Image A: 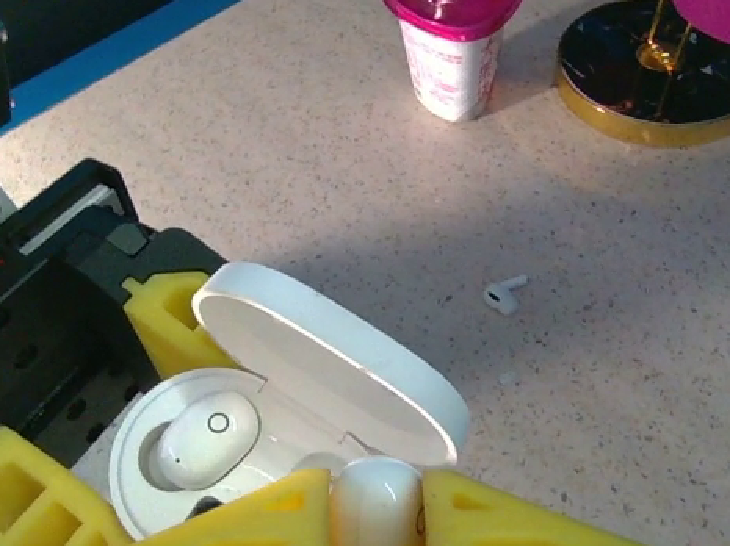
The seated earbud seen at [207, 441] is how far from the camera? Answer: 12.0 centimeters
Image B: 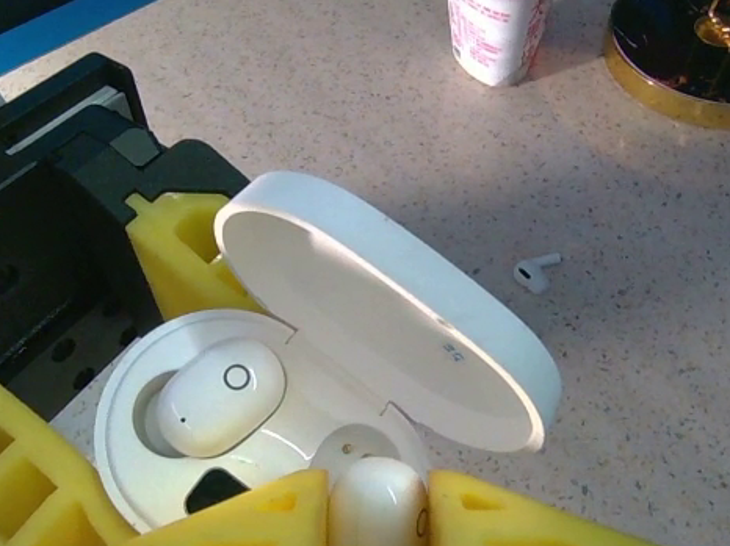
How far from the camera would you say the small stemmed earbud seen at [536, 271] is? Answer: 35.8 centimeters
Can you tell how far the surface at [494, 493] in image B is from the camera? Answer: 8.0 centimeters
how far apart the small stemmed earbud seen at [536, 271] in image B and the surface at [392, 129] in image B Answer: 15.5 centimeters
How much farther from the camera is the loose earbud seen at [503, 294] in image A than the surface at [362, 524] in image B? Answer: 29.7 centimeters
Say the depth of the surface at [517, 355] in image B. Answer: 8.0 centimeters
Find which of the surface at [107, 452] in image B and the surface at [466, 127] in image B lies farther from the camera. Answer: the surface at [466, 127] in image B
